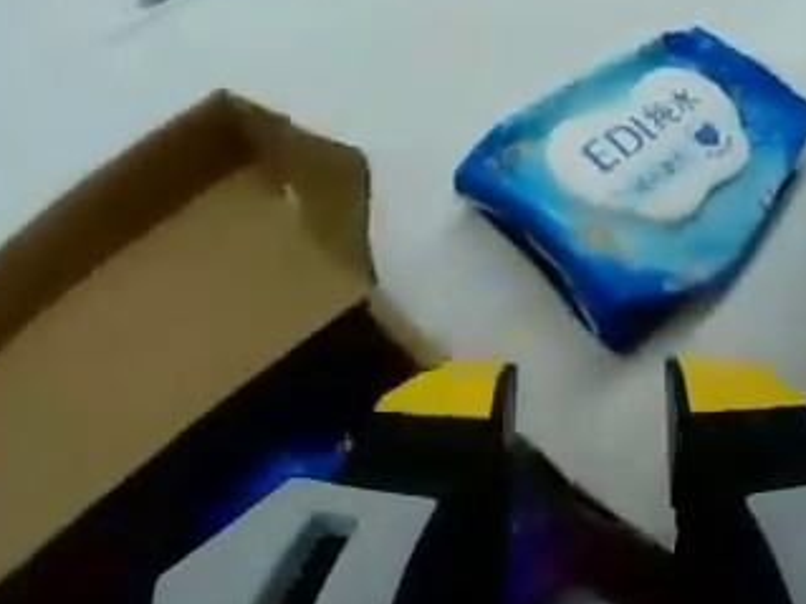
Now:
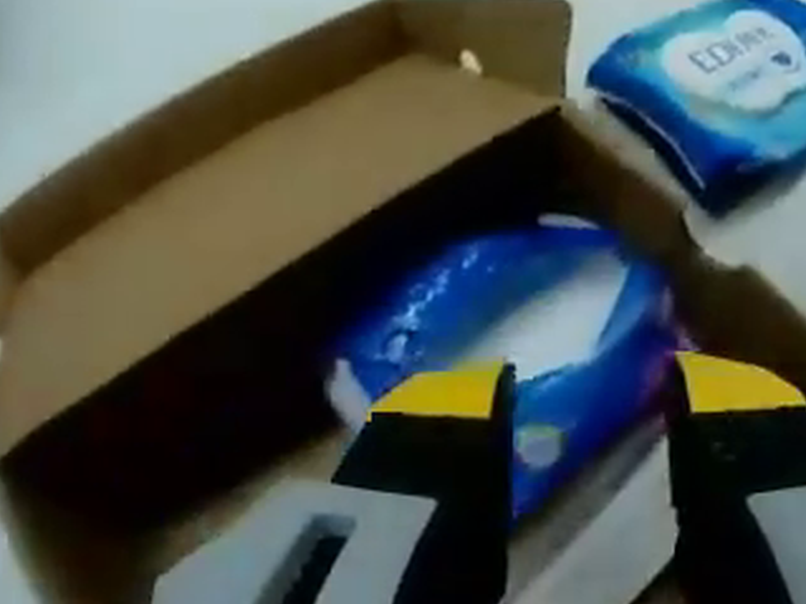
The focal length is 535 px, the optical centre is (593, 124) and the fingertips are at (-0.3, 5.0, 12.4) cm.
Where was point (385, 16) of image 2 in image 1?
[217, 119]
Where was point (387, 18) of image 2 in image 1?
[220, 122]
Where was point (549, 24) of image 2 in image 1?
[350, 179]
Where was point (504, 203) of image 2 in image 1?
[329, 405]
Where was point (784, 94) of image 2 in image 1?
[708, 189]
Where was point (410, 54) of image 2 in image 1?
[248, 166]
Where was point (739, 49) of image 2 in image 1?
[649, 131]
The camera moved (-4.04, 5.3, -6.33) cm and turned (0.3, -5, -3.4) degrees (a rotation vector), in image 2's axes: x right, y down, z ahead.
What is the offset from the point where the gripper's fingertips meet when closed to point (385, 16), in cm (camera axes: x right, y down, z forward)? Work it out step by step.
In image 1: (217, 119)
Lens distortion: too large to triangulate
Depth by eye ≈ 29.3 cm
Right of the camera ≈ -12.2 cm
Down from the camera ≈ -6.4 cm
Offset = (right, down, depth) - fingertips = (-12.2, -6.4, 29.3) - (-0.3, 5.0, 12.4) = (-11.9, -11.4, 16.9) cm
Is that point where the fingertips would close? no
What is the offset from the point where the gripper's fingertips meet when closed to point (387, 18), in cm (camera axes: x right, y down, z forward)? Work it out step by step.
In image 1: (220, 122)
Lens distortion: too large to triangulate
Depth by eye ≈ 29.4 cm
Right of the camera ≈ -12.1 cm
Down from the camera ≈ -6.2 cm
Offset = (right, down, depth) - fingertips = (-12.1, -6.2, 29.4) - (-0.3, 5.0, 12.4) = (-11.8, -11.2, 17.0) cm
Is that point where the fingertips would close? no
